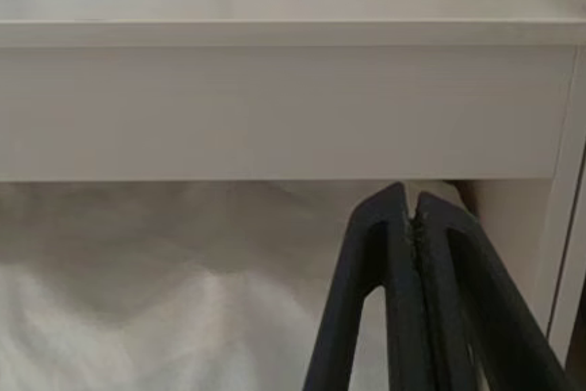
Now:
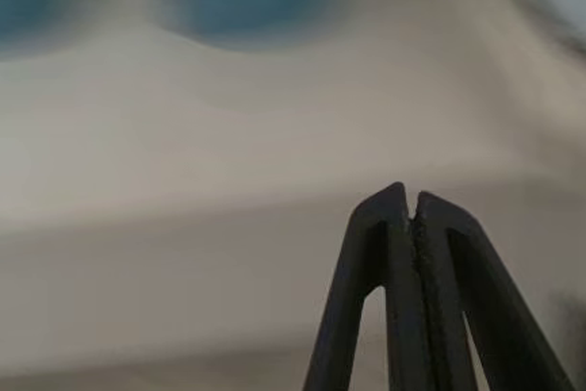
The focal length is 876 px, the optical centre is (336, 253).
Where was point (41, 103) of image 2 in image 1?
out of view
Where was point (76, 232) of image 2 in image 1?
[142, 36]
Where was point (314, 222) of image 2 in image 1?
[368, 54]
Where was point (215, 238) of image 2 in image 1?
[273, 59]
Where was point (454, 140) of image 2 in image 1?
out of view
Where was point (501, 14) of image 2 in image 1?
out of view
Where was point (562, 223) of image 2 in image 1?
out of view
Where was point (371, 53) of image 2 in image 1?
out of view
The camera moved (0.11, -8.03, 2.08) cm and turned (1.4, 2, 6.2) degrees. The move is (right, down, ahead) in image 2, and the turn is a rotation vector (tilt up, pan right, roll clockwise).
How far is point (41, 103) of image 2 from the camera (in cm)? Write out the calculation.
Match in image 1: out of view, so can't triangulate
Depth by eye ≈ 54.4 cm
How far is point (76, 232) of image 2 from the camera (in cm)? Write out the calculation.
Match in image 1: (142, 36)
Lens distortion: small
Without the rotation = (142, 36) rotated by (-1.4, -2, -6.2) degrees = (90, 81)
Disparity in y = 81 − 232 = -151 px
Pixels from centre = 81 − 253 = -172 px
Depth = (focal length × move down − pixels from centre × move ahead) / disparity = (876 × (-8.03) − (-172) × 2.08) / (-151) = (-7034.28 − (-357.76)) / (-151) = -6676.52 / (-151) = 44.2 cm
